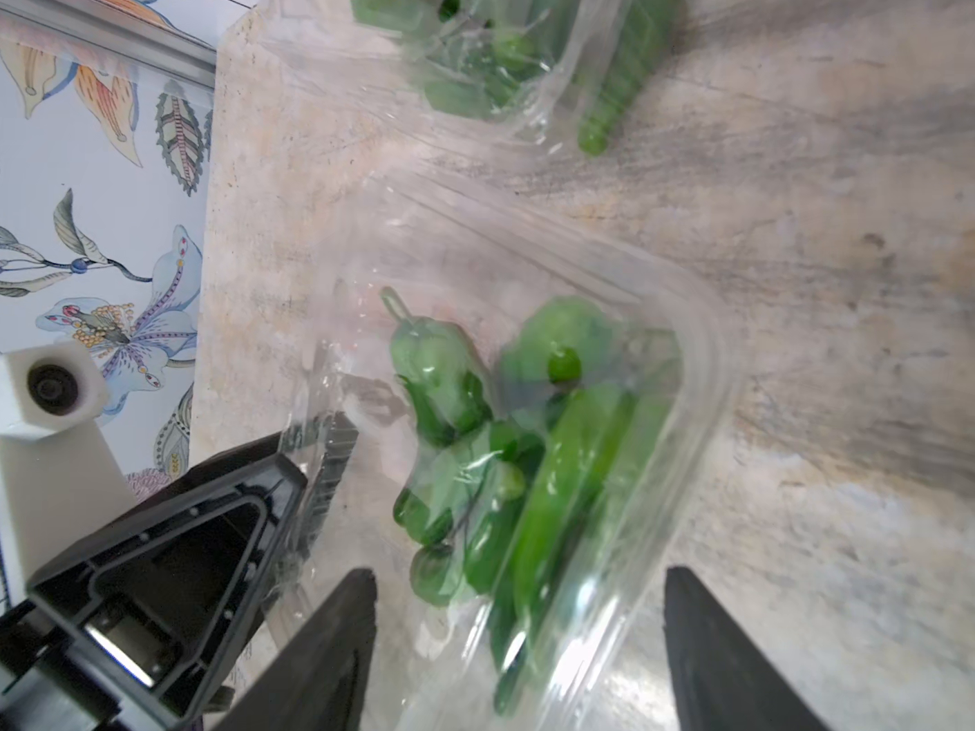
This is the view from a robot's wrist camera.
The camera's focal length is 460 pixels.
1. Pushing the pepper at pixel (642,43) rightward: does that bring it nearer the image centre?
A. no
B. yes
A. no
2. Would the pepper at pixel (642,43) sit on the left once the photo is rotated through 180 degrees?
A. yes
B. no
A. yes
